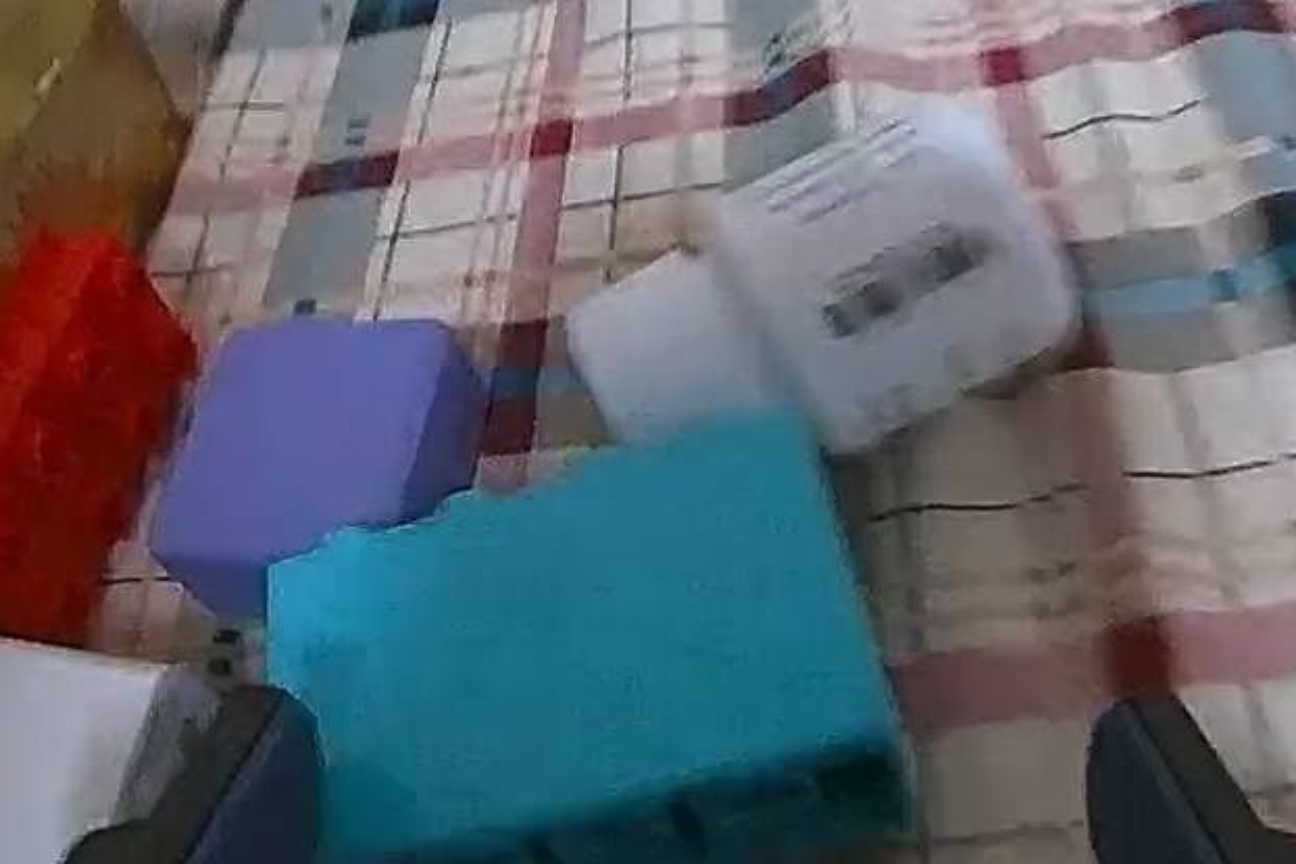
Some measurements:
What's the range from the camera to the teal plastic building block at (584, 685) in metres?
0.122 m.
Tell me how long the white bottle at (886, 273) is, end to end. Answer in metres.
0.055 m.
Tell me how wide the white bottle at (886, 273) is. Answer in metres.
0.034 m.
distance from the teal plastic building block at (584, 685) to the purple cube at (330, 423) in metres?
0.064 m.
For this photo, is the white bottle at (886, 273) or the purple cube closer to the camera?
The white bottle.
